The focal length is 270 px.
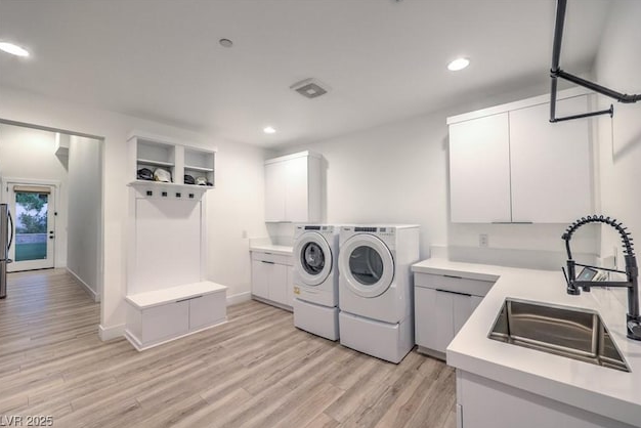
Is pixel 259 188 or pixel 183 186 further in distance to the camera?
pixel 259 188

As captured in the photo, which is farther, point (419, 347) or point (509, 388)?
point (419, 347)

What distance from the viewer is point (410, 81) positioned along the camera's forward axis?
2340mm

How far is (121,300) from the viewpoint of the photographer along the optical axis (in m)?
3.02

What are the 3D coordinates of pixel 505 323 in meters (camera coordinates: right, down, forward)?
(0.94, 0.55, 1.34)

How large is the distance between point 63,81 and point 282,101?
185 centimetres

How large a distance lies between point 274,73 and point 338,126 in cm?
143

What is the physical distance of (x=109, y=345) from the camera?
9.15 feet

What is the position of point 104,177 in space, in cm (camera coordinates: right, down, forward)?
(-234, -40, 292)

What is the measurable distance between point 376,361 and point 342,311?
1.83 ft

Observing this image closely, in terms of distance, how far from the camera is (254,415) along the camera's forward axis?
180 cm

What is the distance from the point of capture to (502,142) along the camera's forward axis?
7.55 ft

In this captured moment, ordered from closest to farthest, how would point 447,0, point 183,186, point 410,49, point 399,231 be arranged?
point 447,0 < point 410,49 < point 399,231 < point 183,186

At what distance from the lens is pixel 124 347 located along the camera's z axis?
8.99ft

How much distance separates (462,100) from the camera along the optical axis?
2.70 metres

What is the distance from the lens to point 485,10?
1.54m

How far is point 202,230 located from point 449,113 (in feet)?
10.9

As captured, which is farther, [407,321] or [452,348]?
[407,321]

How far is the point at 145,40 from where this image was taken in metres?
1.79

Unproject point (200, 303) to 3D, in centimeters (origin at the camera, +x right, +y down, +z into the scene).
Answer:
(-140, 104, 311)

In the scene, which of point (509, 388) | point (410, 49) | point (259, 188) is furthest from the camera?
point (259, 188)

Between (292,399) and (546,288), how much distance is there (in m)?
1.87

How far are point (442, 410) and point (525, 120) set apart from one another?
231 centimetres
